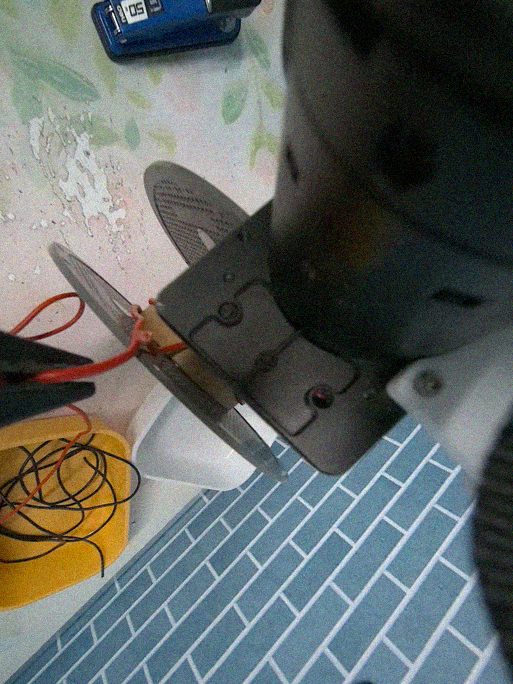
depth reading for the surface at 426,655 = 31.8 cm
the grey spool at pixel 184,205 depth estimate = 16.4 cm
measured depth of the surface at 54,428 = 31.4 cm
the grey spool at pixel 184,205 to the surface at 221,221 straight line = 2.9 cm
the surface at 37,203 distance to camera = 30.0 cm
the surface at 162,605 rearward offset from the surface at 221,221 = 29.7 cm
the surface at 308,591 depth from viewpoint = 40.1 cm
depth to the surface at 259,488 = 55.1 cm
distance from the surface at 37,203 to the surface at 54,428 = 23.9 cm
